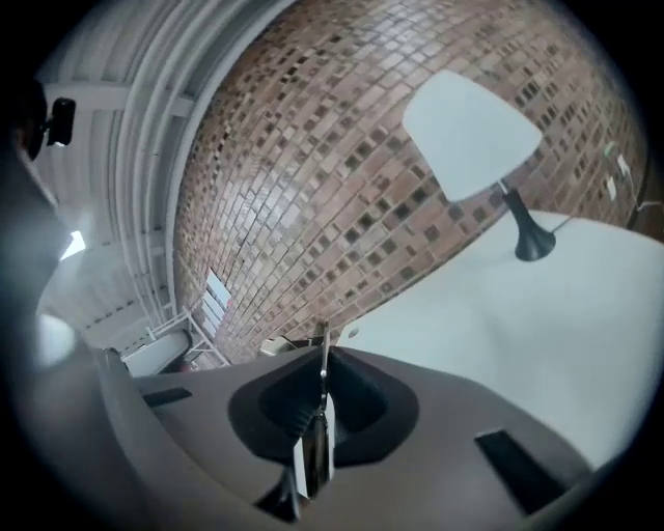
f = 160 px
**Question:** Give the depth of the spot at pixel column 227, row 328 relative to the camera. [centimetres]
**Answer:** 121.1

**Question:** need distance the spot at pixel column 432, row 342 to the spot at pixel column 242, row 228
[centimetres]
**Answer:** 88.7

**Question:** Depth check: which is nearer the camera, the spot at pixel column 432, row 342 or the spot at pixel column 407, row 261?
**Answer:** spot at pixel column 432, row 342

